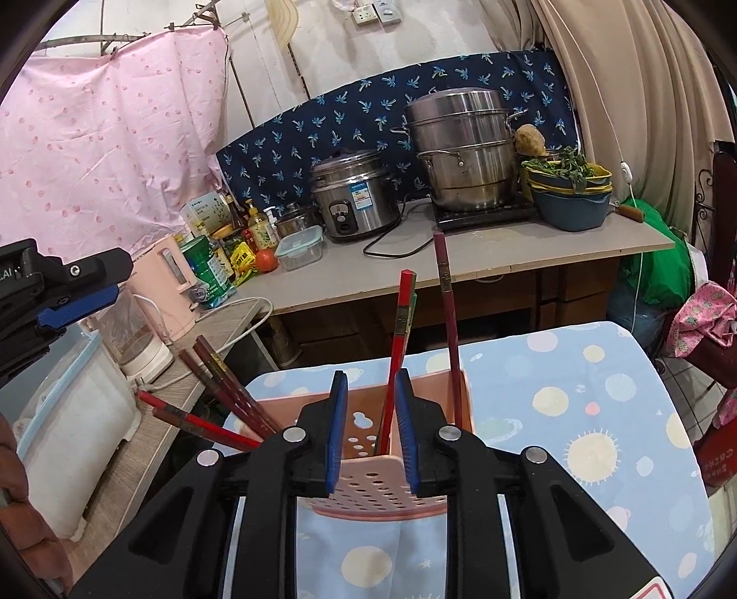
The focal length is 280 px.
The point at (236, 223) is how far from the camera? 99.9 centimetres
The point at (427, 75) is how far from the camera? 73.5 centimetres
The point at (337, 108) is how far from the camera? 85.1 centimetres
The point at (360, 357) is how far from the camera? 86.4 centimetres
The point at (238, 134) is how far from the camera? 102.2 centimetres
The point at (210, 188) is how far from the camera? 103.5 centimetres
